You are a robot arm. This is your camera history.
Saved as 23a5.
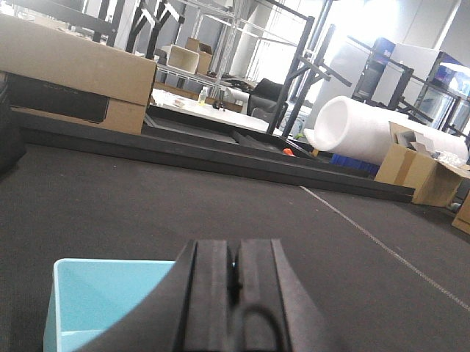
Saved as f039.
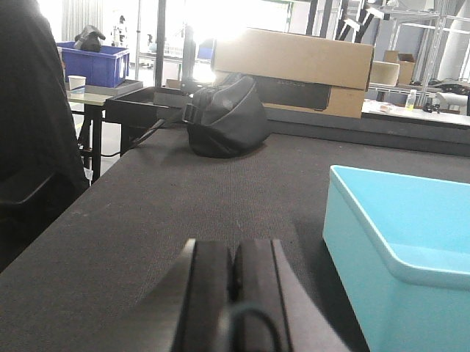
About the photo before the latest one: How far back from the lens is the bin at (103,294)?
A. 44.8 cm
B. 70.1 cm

A

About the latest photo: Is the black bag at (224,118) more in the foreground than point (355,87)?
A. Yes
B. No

A

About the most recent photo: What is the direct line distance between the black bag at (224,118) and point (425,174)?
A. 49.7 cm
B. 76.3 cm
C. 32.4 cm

A

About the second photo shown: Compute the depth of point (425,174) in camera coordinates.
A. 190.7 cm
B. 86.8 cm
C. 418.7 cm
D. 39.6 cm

B

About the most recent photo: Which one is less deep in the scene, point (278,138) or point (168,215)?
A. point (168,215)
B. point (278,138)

A

